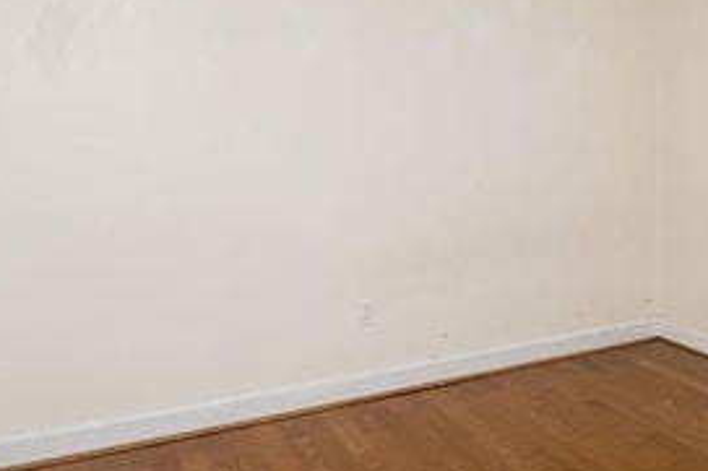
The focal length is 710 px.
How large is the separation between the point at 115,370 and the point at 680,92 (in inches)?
135

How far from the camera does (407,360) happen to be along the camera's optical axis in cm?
391

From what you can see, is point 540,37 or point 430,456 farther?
point 540,37

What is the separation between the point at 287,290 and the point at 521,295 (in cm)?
137

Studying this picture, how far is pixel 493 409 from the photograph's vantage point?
356cm

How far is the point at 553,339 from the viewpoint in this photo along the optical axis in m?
4.22

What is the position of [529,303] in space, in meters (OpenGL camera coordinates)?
(1.05, -0.40, -4.16)

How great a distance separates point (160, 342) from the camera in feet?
11.5

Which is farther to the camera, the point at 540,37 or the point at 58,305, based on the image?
the point at 540,37

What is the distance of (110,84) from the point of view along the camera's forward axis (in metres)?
3.29

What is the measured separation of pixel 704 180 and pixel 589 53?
41.7 inches

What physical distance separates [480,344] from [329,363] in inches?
34.3

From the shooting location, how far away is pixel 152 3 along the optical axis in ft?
10.8

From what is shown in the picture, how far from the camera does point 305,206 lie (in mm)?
3637

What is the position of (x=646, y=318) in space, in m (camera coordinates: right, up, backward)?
(1.91, -0.55, -4.44)

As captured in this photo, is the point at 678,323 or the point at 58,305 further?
the point at 678,323

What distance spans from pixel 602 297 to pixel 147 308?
2572mm

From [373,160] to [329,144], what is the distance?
247 millimetres

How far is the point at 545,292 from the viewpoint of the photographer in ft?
13.7

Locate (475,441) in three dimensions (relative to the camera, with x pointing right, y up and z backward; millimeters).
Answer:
(560, -896, -3232)

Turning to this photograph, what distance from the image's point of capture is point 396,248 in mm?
3825
